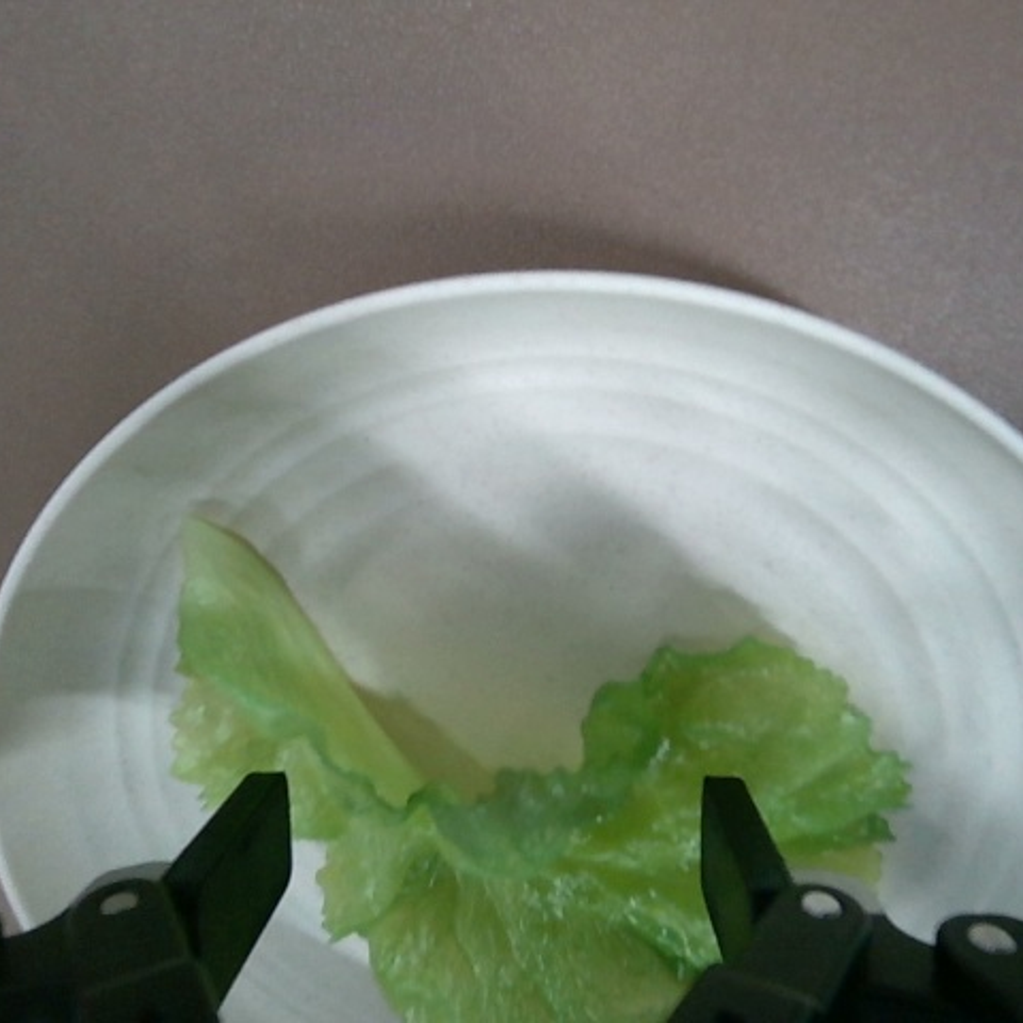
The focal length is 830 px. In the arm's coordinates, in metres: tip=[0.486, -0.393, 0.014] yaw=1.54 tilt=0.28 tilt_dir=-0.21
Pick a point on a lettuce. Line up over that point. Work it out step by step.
Lettuce: at (536, 896)
Going straight down, the gripper lands at: (496, 817)
Offset right in the image ≈ 0.008 m
Offset up in the image ≈ -0.020 m
Image right, in the arm's axes = (cos(yaw), sin(yaw)) = (cos(1.54), sin(1.54)) = (0.031, 1.000)
Image up, in the arm's axes = (-sin(yaw), cos(yaw)) = (-1.000, 0.031)
Move = offset right · image right + offset up · image up = 0.008 · (0.031, 1.000) + (-0.020) · (-1.000, 0.031) = (0.020, 0.007) m
New position = tip + move = (0.486, -0.393) + (0.020, 0.007) = (0.506, -0.386) m
Distance to move = √(0.020² + 0.007²) = 0.021 m
Lined up before the move (within 0.02 m)? 0.021 ≥ 0.02, so no
